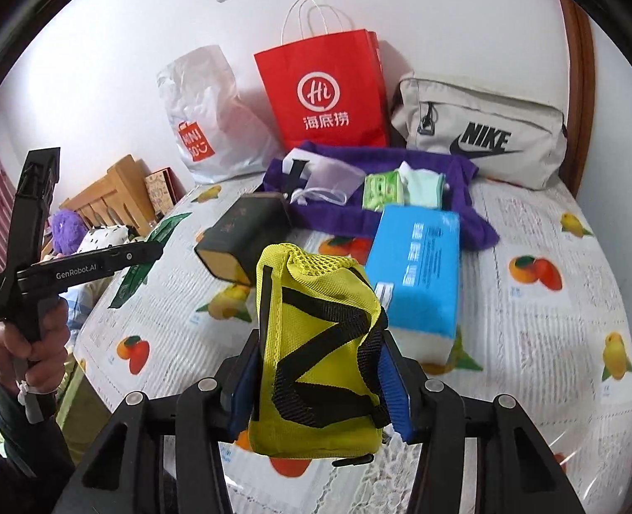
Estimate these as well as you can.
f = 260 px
Camera-to-surface at 385,169 range in mm? Digits only.
Answer:
445
how far away is the surface at 248,242 from the camera in this shot
In mm, please. Digits only.
Answer:
296
The surface at 455,399 is how far from the camera in mm? Digits only.
Answer:
62
Find the depth of the surface at 403,220. In mm, please. Digits only.
Answer:
254
Give me the depth of the surface at 484,275. In mm, please. Digits only.
Answer:
248
What distance is there between the surface at 455,399 and the surface at 484,275 in mm? Digits only.
Answer:
241
